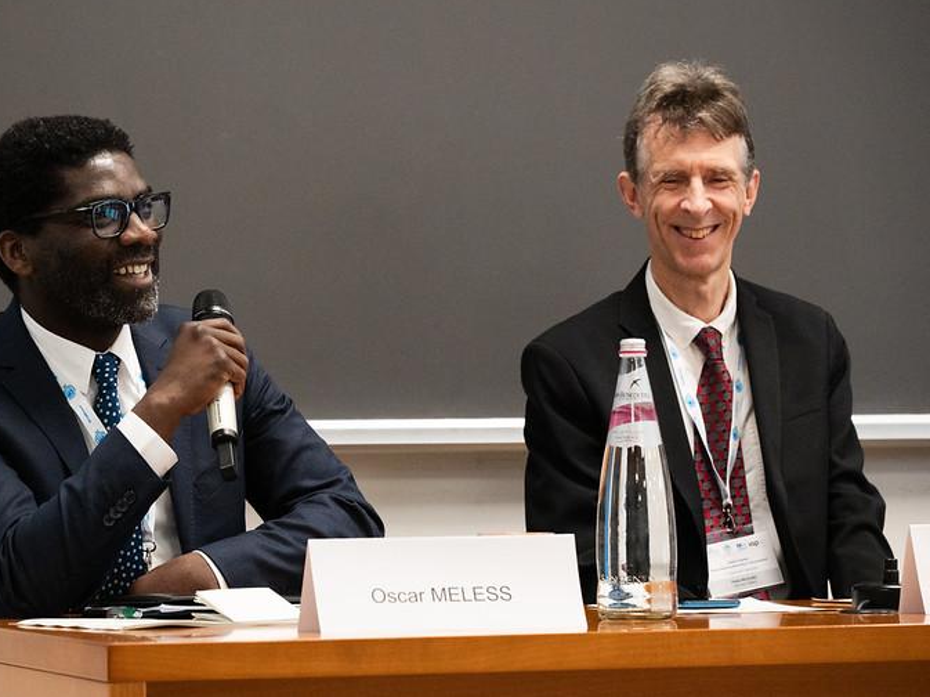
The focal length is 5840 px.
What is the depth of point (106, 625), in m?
6.316
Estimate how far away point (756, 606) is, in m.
6.620
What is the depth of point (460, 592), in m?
6.183
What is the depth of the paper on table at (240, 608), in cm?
646.5
